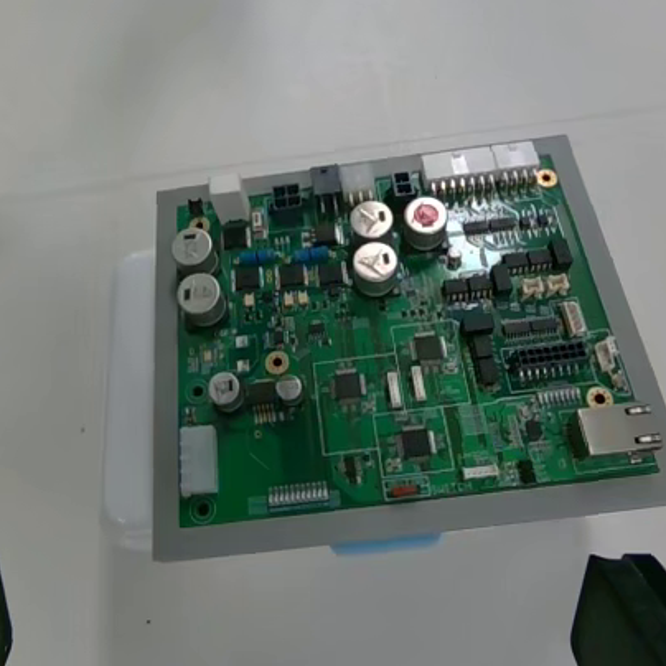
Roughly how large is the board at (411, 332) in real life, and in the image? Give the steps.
Physical size ≈ 16.9 cm
Edge pixels: (179, 354), (606, 315)
Size in pixels = √((606 - 179)² + (354 - 315)²) = 429 px
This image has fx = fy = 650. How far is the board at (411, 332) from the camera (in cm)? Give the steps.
Depth = focal length × physical size / size in pixels = 650 × 16.9 / 429 = 25.6 cm
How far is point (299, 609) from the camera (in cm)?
34.1
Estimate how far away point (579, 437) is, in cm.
22.2
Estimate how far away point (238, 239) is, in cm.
28.4
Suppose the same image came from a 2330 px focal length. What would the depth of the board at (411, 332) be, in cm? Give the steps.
Depth = focal length × physical size / size in pixels = 2330 × 16.9 / 429 = 91.8 cm
